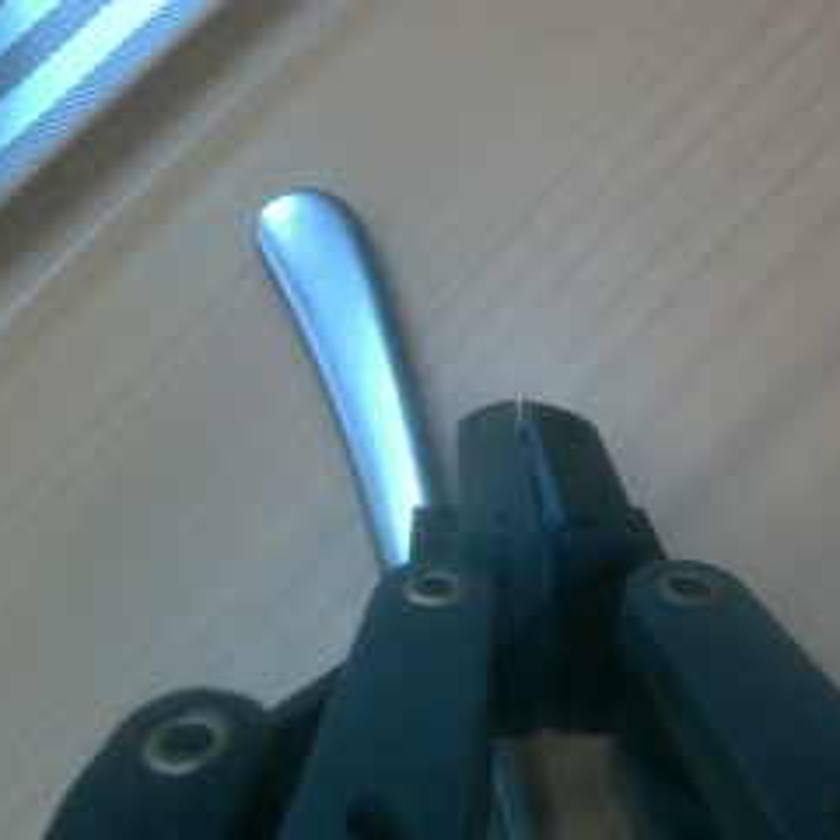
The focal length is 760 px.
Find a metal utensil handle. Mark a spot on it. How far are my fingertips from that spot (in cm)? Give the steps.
Where the fingertips would meet: pixel (509, 471), depth ≈ 11.4 cm
Metal utensil handle: pixel (337, 330), depth ≈ 12.6 cm
Ahead = object depth - fingertip depth = 12.6 - 11.4 = 1.2 cm
Right of the fingertips ≈ -2.7 cm
Down from the fingertips ≈ -2.2 cm
Total distance = √(ahead² + right² + down²) = √(1.2² + (-2.7)² + (-2.2)²) = 3.7 cm
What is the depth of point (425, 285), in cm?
13.1
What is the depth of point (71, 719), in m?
0.113
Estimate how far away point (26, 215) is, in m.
0.137
